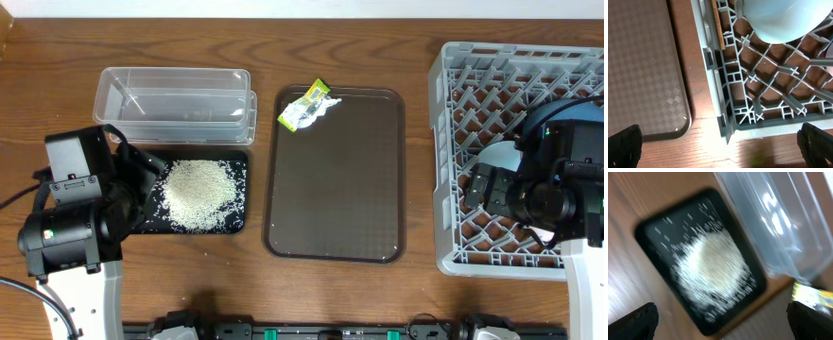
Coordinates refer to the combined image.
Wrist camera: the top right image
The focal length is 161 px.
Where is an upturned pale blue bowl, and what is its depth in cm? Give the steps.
Pixel: (788, 14)
Edges: (745, 17), (825, 17)
Size in the image = 825 - 745 = 80 px
Physical size ≈ 9.4 cm
Depth = focal length × physical size / size in the image = 161 × 9.4 / 80 = 18.9 cm
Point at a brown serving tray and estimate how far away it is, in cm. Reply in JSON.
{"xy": [621, 65], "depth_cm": 34.4}
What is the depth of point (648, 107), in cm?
34.7
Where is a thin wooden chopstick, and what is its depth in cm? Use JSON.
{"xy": [718, 25], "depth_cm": 28.0}
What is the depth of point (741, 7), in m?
0.261
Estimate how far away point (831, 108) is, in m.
0.278
